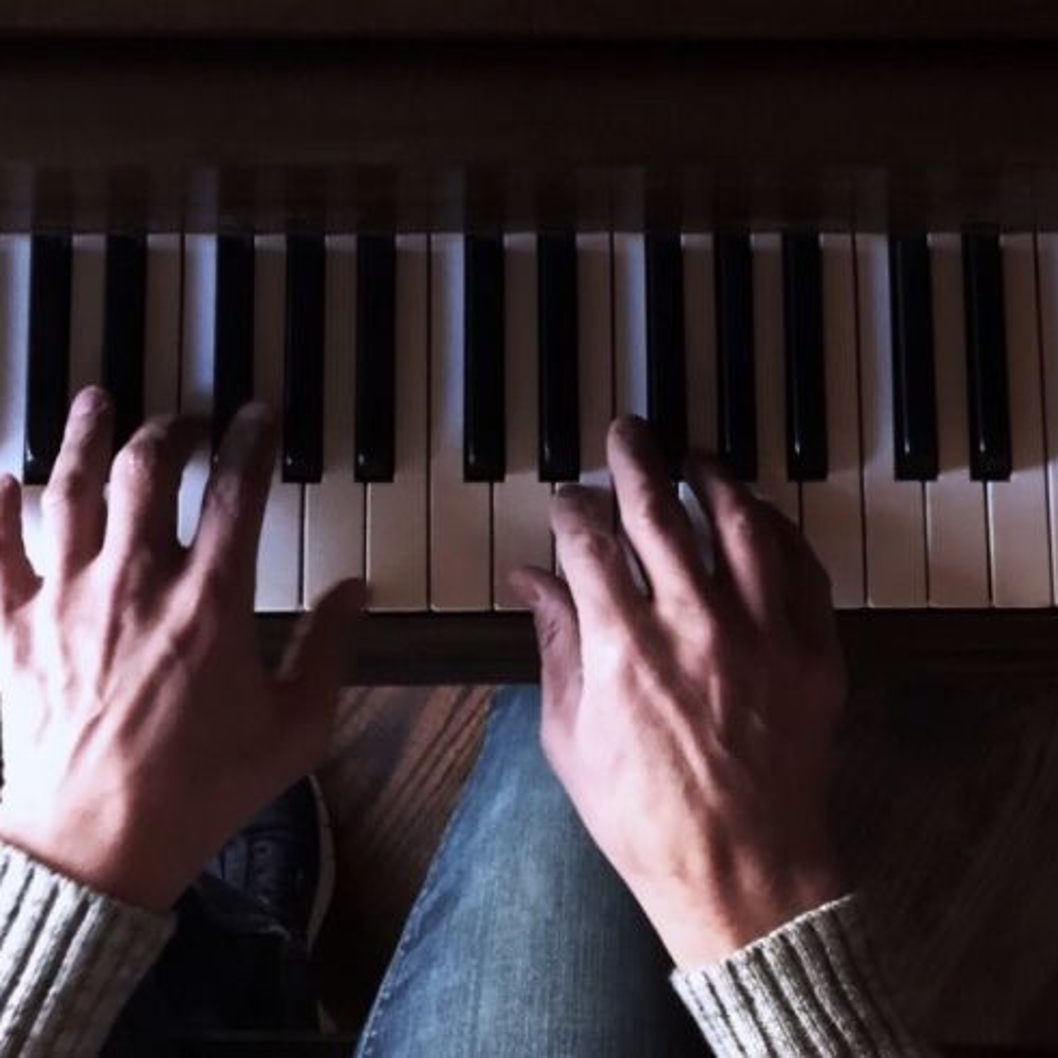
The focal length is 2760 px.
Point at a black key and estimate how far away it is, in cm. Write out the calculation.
Location: (46, 356)
Edges: (39, 483), (52, 235)
Size in the image = sqrt((52 - 39)**2 + (483 - 235)**2) = 248 px
Actual size ~ 9.4 cm
Depth = focal length * actual size / size in the image = 2760 * 9.4 / 248 = 104.6 cm
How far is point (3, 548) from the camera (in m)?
1.009
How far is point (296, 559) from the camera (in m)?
1.052
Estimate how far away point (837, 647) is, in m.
1.040
